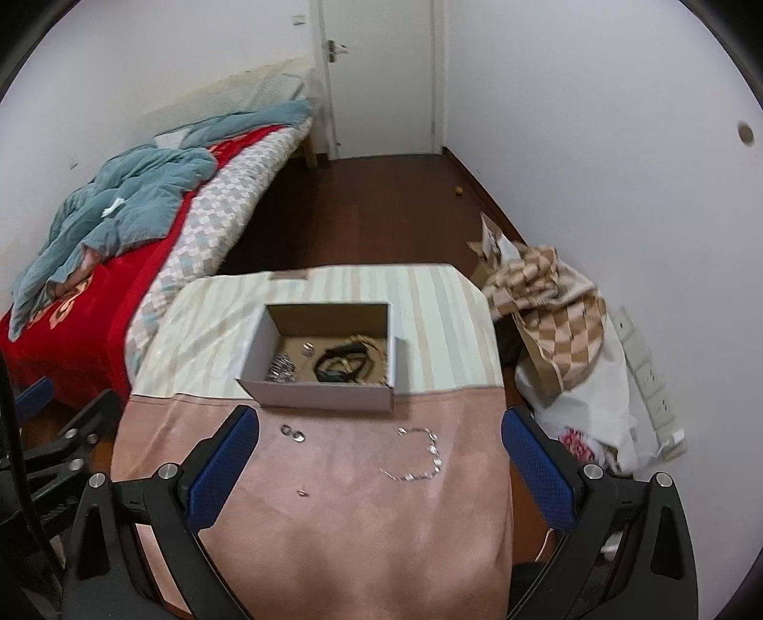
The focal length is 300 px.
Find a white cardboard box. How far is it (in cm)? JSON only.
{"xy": [298, 321], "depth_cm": 40.6}
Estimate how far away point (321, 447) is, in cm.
32.4
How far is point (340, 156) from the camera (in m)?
2.118
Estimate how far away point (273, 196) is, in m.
1.741
